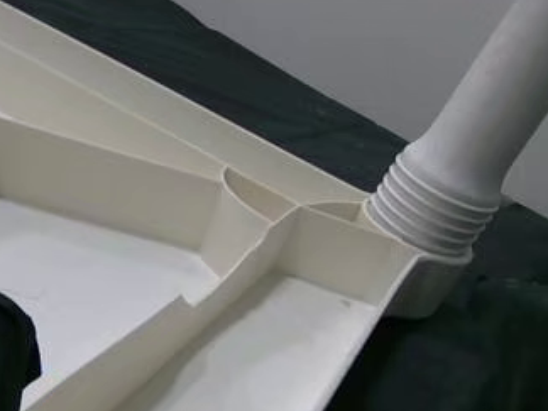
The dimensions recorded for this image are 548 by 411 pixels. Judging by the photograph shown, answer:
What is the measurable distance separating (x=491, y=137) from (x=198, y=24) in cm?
49.3

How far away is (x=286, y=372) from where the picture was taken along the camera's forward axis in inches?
9.84

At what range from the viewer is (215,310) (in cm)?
25.8

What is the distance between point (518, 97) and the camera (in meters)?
0.316

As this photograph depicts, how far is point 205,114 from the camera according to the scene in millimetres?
361

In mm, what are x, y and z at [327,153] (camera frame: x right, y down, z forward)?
(39, -39, 535)

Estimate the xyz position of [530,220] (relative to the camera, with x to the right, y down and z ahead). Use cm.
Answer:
(20.9, 1.3, 58.7)

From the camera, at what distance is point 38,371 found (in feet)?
0.334

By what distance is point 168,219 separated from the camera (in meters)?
0.298

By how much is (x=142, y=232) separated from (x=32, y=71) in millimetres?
124

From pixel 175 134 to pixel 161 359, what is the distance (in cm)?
16.7

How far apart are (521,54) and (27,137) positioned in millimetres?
213

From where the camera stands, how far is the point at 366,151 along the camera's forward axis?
57.9 cm

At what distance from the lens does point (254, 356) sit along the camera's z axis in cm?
25.1

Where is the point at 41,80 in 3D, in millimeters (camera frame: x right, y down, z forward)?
(-123, -66, 356)

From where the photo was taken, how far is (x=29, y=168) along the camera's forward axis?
0.922 feet

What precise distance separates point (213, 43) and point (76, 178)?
0.441 m

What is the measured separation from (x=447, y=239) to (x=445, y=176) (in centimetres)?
2.9
